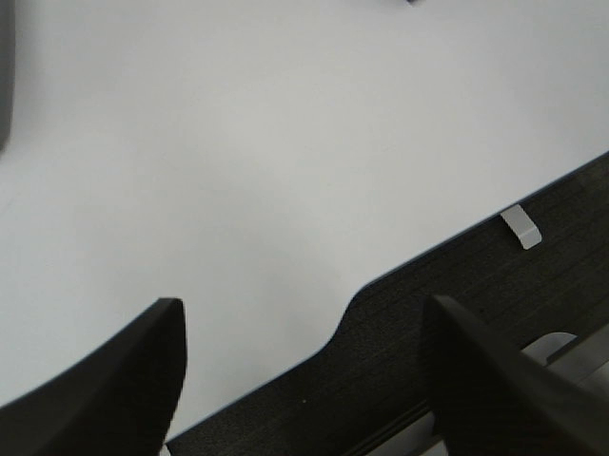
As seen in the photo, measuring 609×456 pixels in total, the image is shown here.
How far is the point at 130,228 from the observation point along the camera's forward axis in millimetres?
356

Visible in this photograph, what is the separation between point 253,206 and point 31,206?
16.6cm

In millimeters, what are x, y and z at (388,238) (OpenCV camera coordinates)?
(67, 25, 367)

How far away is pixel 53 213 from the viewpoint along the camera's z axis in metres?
0.356

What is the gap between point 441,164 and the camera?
1.305 feet

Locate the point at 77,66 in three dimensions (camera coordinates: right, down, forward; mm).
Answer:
(-195, -123, 411)

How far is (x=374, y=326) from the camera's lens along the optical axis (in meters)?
1.058

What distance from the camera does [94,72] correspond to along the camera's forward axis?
0.410 m

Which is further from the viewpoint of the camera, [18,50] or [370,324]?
[370,324]

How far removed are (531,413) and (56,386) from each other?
0.075 metres

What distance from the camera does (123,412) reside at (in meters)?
0.082

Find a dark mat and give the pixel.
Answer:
(476, 314)

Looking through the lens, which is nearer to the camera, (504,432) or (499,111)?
(504,432)

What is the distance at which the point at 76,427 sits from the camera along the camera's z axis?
0.066 m

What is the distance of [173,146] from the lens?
38.6 cm

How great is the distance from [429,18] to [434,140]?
0.456 ft

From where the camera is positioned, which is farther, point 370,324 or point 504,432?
point 370,324

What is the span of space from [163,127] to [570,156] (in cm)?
35.0
